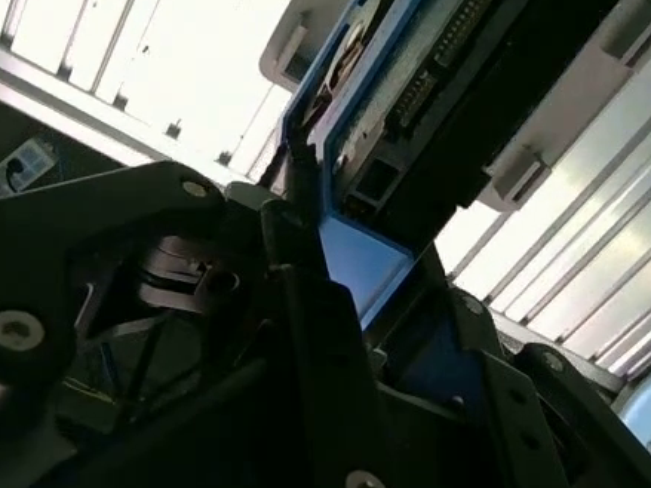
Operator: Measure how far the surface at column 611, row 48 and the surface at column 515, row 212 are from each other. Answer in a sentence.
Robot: Between the surface at column 611, row 48 and the surface at column 515, row 212, the distance is 129 millimeters.
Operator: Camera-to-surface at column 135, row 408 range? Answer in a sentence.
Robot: In this image, the depth of the surface at column 135, row 408 is roughly 1225 millimeters.
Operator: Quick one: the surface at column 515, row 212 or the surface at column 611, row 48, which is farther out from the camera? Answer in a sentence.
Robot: Out of the surface at column 611, row 48 and the surface at column 515, row 212, the one further from the camera is the surface at column 515, row 212.
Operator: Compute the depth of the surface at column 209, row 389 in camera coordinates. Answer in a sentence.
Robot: Relative to the camera, the surface at column 209, row 389 sits at a depth of 78 millimeters.
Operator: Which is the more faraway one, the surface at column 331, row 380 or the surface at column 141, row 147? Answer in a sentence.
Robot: Between the surface at column 141, row 147 and the surface at column 331, row 380, the one that lies farther from the camera is the surface at column 141, row 147.
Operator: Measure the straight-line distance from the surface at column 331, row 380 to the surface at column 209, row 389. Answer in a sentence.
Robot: The distance of the surface at column 331, row 380 from the surface at column 209, row 389 is about 16 millimeters.
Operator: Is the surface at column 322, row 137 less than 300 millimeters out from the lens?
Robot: yes
